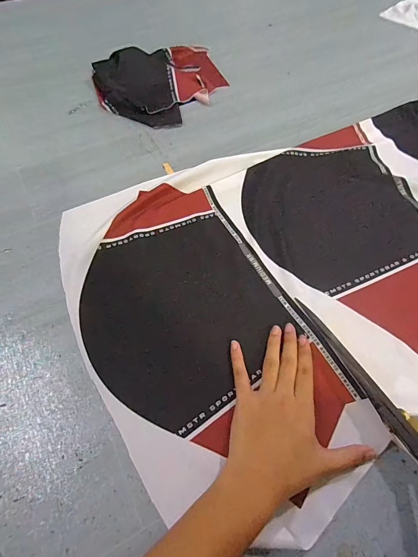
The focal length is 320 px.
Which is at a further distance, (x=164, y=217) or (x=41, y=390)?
(x=164, y=217)

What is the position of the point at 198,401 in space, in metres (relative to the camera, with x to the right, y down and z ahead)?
(-0.011, 0.124, 0.326)

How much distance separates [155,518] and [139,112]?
56.7 cm

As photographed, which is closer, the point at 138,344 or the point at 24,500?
the point at 24,500

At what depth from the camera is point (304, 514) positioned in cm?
27.7

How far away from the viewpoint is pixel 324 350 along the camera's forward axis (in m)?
0.35

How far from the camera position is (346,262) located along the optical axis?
415 millimetres

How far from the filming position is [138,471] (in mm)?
291

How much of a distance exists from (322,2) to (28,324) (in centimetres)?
110.8

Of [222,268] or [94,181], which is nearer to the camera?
[222,268]

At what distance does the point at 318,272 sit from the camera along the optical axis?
1.328ft

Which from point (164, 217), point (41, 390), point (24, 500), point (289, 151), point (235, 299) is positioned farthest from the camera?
point (289, 151)

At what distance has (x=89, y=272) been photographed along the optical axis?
39.1cm

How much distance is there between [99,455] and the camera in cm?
29.7

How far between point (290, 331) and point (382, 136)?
1.352ft

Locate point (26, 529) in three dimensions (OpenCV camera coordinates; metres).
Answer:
(-0.152, 0.209, 0.267)

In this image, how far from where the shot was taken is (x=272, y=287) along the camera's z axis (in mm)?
395

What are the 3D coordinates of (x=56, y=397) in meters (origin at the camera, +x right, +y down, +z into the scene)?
(-0.152, 0.119, 0.321)

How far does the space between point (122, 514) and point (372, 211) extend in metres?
0.47

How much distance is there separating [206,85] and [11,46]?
1.497 ft

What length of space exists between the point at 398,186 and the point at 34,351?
0.54 meters

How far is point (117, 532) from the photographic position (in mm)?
269

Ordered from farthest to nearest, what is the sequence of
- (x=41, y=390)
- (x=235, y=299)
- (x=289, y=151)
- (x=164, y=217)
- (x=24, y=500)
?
(x=289, y=151) → (x=164, y=217) → (x=235, y=299) → (x=41, y=390) → (x=24, y=500)
